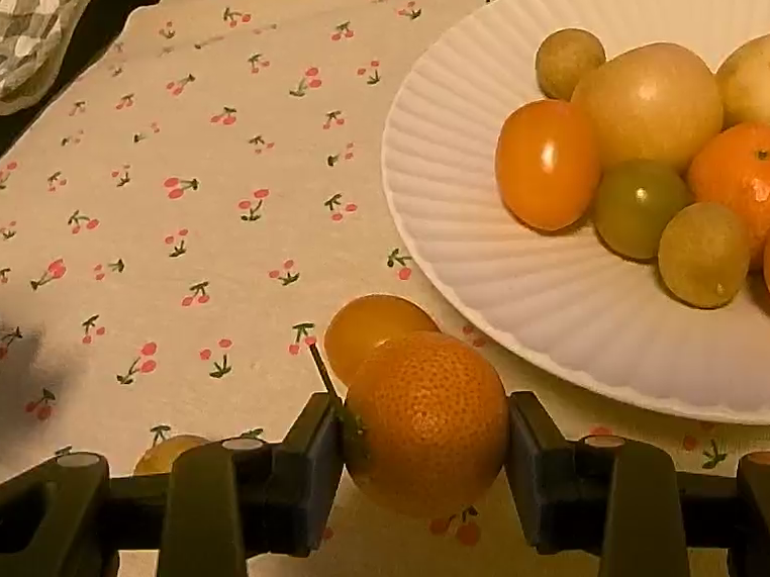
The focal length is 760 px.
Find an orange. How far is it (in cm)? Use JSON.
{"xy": [424, 433], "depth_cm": 12.3}
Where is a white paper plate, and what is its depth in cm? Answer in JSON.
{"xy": [576, 309], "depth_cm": 19.1}
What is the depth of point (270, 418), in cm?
21.7
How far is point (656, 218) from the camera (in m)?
0.200
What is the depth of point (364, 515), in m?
0.191
